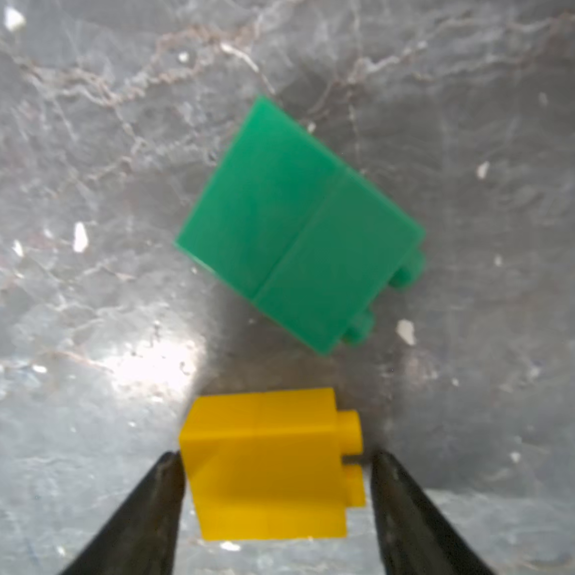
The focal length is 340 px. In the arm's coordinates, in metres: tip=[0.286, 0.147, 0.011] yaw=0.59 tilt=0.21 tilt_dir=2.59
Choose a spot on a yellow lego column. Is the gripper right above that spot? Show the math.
Yellow lego column: pixel (266, 444)
Where the gripper would land: (282, 467)
Offset right in the image ≈ -0.002 m
Offset up in the image ≈ 0.016 m
Image right, in the arm's axes = (cos(yaw), sin(yaw)) = (cos(0.59), sin(0.59)) = (0.831, 0.556)
Image up, in the arm's axes = (-sin(yaw), cos(yaw)) = (-0.556, 0.831)
Move = offset right × image right + offset up × image up = -0.002 × (0.831, 0.556) + 0.016 × (-0.556, 0.831) = (-0.011, 0.012) m
Goal = tip + move = (0.286, 0.147) + (-0.011, 0.012) = (0.275, 0.159) m
Length of the move = √((-0.011)² + 0.012²) = 0.016 m
Lined up (within 0.02 m)? 0.016 < 0.02, so yes
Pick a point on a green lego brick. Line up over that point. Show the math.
Green lego brick: pixel (293, 228)
Where the gripper would land: (282, 467)
Offset right in the image ≈ 0.003 m
Offset up in the image ≈ 0.065 m
Image right, in the arm's axes = (cos(yaw), sin(yaw)) = (cos(0.59), sin(0.59)) = (0.831, 0.556)
Image up, in the arm's axes = (-sin(yaw), cos(yaw)) = (-0.556, 0.831)
Move = offset right × image right + offset up × image up = 0.003 × (0.831, 0.556) + 0.065 × (-0.556, 0.831) = (-0.034, 0.056) m
Goal = tip + move = (0.286, 0.147) + (-0.034, 0.056) = (0.252, 0.203) m
Length of the move = √((-0.034)² + 0.056²) = 0.066 m
Already lined up (within 0.02 m)? 0.066 ≥ 0.02, so no
